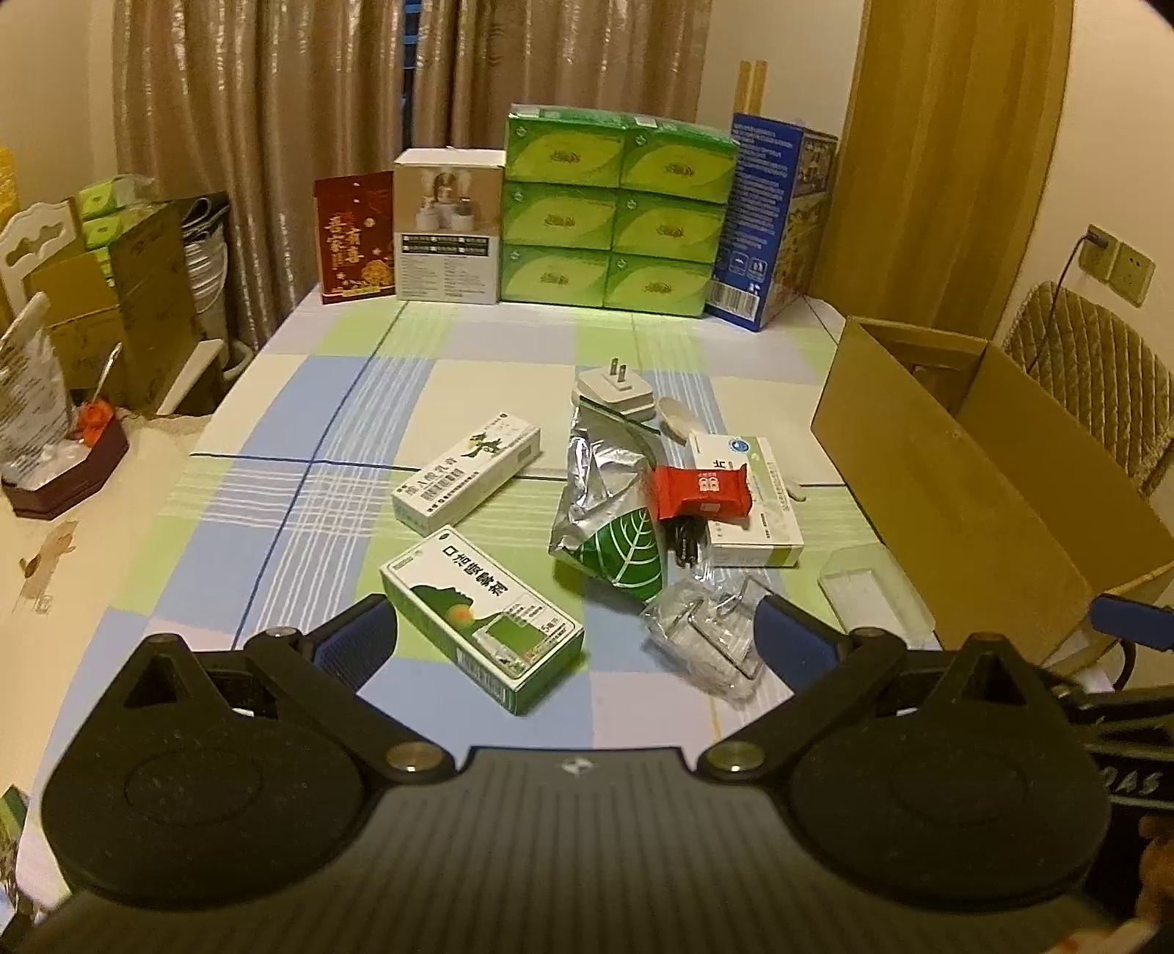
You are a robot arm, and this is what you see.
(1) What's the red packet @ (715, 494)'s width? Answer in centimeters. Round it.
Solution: 3 centimeters
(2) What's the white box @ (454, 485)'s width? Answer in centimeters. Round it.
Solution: 5 centimeters
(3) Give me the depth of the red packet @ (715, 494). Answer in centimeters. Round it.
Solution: 37 centimeters
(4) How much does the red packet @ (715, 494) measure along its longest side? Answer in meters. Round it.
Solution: 0.07 meters
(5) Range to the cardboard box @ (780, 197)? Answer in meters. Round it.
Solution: 0.58 meters
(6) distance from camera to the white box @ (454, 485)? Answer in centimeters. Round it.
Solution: 38 centimeters
